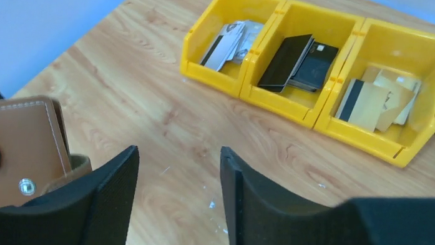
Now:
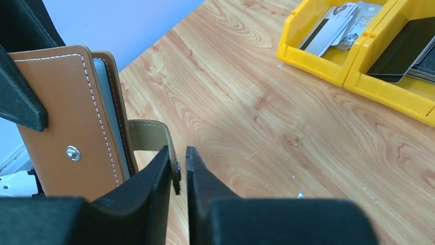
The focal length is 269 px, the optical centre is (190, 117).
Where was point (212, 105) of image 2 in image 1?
[122, 124]
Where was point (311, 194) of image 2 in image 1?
[221, 202]
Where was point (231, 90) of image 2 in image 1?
[140, 107]
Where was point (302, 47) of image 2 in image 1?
[202, 63]
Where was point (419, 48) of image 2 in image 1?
[293, 62]
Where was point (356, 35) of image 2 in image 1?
[246, 50]
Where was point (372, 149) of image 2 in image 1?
[267, 152]
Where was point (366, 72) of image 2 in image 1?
[257, 84]
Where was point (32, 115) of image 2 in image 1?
moved
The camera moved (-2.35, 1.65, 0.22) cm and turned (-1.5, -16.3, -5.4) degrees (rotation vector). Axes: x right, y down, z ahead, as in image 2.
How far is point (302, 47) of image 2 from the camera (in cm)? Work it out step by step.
Same point in image 1: (202, 63)
Lens distortion: small
Without the rotation = (202, 63) rotated by (1.5, 16.3, 5.4) degrees = (288, 57)
Disparity in x = 288 − 302 = -14 px
Pixels from centre = 288 − 190 = 98 px
Depth = (focal length × move right − pixels from centre × move ahead) / disparity = (269 × (-2.35) − 98 × 0.22) / (-14) = (-632.15 − 21.56) / (-14) = -653.71 / (-14) = 46.7 cm
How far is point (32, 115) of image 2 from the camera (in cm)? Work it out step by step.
Same point in image 1: it moved, so can't triangulate
Estimated depth ≈ 12.8 cm
